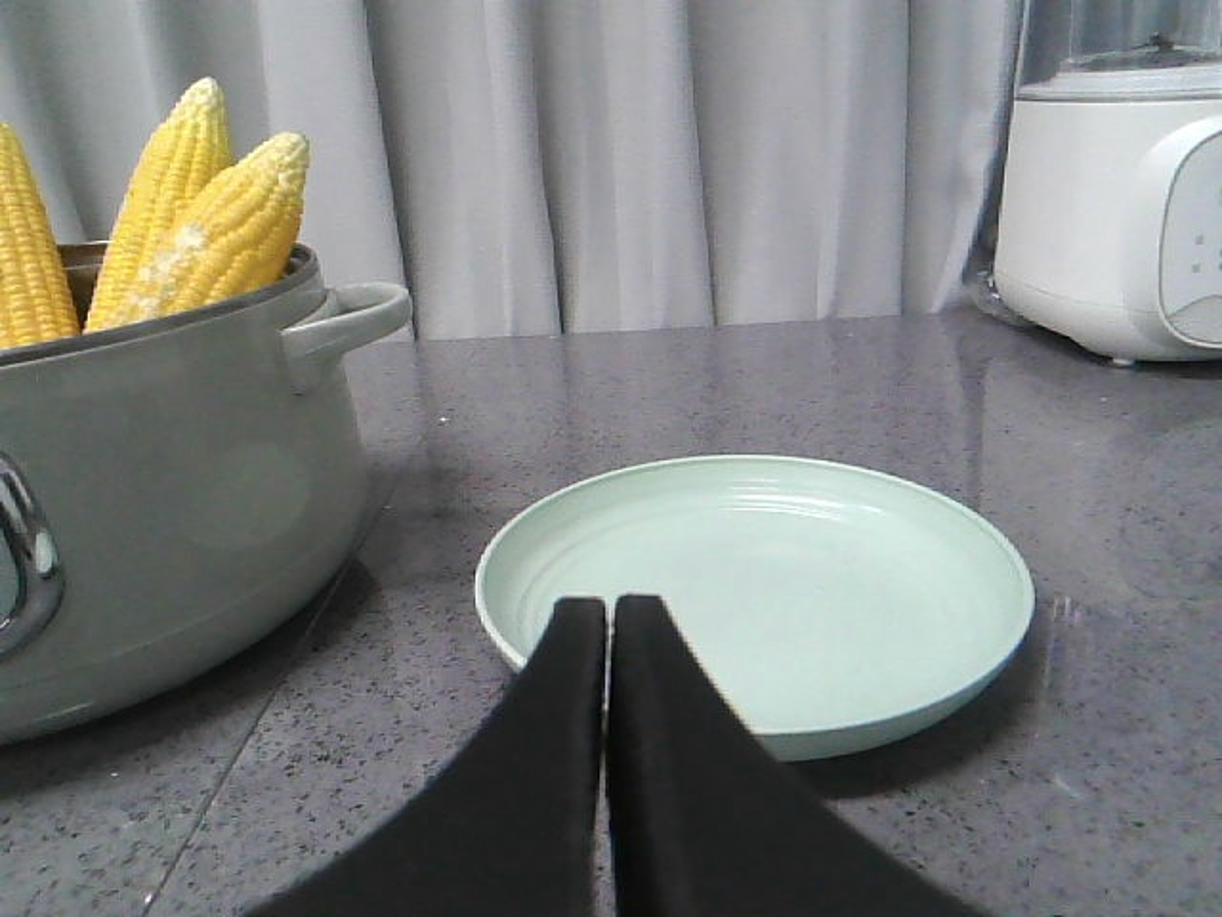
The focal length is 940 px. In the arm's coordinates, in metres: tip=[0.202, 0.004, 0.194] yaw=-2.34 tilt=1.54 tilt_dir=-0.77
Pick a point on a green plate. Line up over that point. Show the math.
Green plate: at (802, 575)
Spot straight below the gripper: below the picture
Gap right in the picture ≈ 0.074 m
Gap up in the picture ≈ 0.223 m
Picture right, in the arm's axes = (cos(yaw), sin(yaw)) = (cos(-2.34), sin(-2.34)) = (-0.696, -0.718)
Picture up, in the arm's axes = (-sin(yaw), cos(yaw)) = (0.718, -0.696)
Move = gap right × picture right + gap up × picture up = 0.074 × (-0.696, -0.718) + 0.223 × (0.718, -0.696) = (0.109, -0.208) m
Goal = tip + move = (0.202, 0.004) + (0.109, -0.208) = (0.311, -0.204) m
Distance to move = √(0.109² + (-0.208)²) = 0.235 m
Already lined up (within 0.02 m)? 0.235 ≥ 0.02, so no
